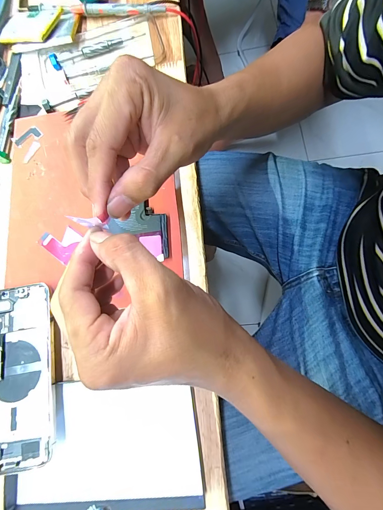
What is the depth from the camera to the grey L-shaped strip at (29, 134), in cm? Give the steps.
Opposite edges: (17, 146), (39, 129)
Physical span parallel to the image plane ≈ 3.4 cm
Span in the image = √((39 - 17)² + (146 - 129)²) = 28 px
Focal length ≈ 260 px
Depth = focal length × physical span / span in the image = 260 × 3.4 / 28 = 31.6 cm
